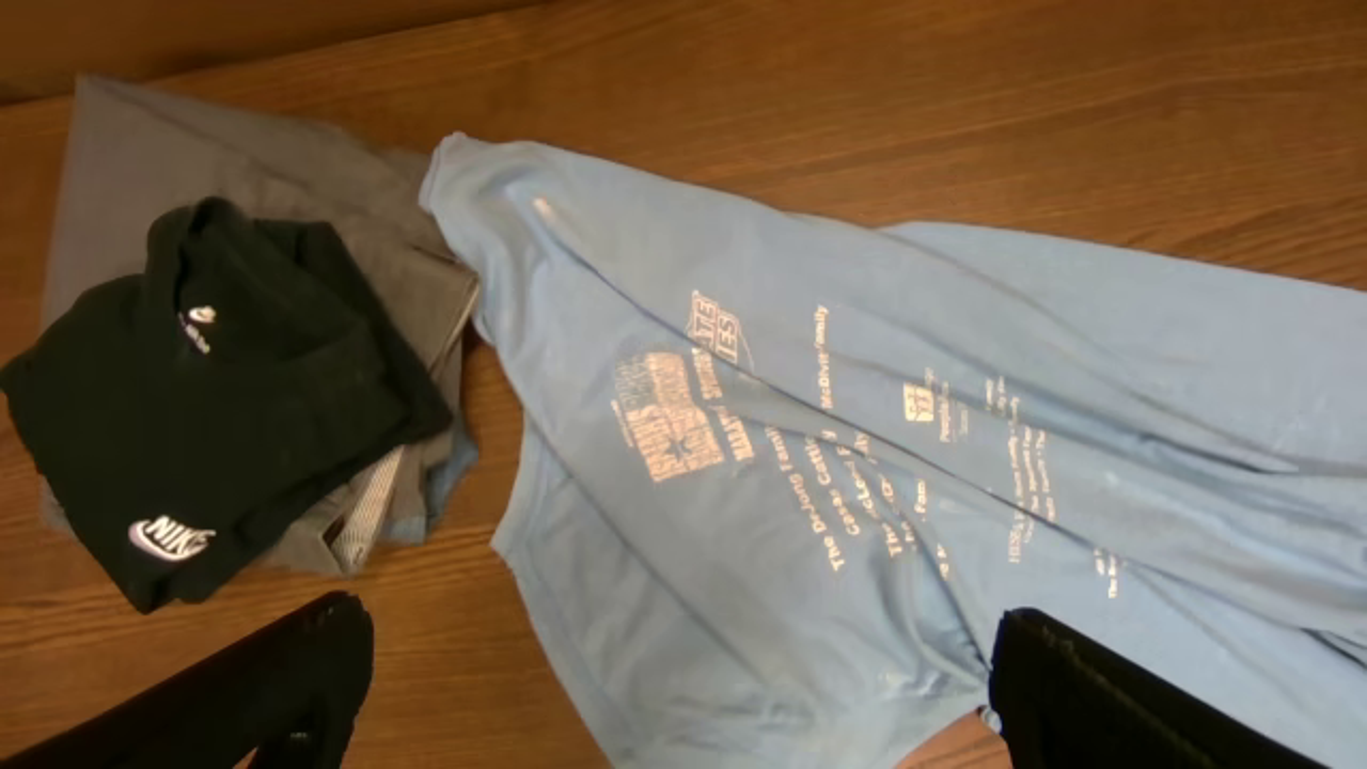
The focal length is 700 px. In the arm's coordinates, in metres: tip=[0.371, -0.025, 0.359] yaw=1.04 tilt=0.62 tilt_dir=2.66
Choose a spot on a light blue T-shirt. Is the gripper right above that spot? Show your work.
Light blue T-shirt: pixel (913, 428)
Going straight down, the gripper lands at: (702, 530)
Gap right in the image ≈ 0.139 m
Gap up in the image ≈ 0.067 m
Image right, in the arm's axes = (cos(yaw), sin(yaw)) = (cos(1.04), sin(1.04)) = (0.506, 0.862)
Image up, in the arm's axes = (-sin(yaw), cos(yaw)) = (-0.862, 0.506)
Move = gap right · image right + gap up · image up = 0.139 · (0.506, 0.862) + 0.067 · (-0.862, 0.506) = (0.013, 0.154) m
Target = tip + move = (0.371, -0.025) + (0.013, 0.154) = (0.384, 0.129) m
Distance to move = √(0.013² + 0.154²) = 0.155 m
Lined up (within 0.02 m)? 0.155 ≥ 0.02, so no
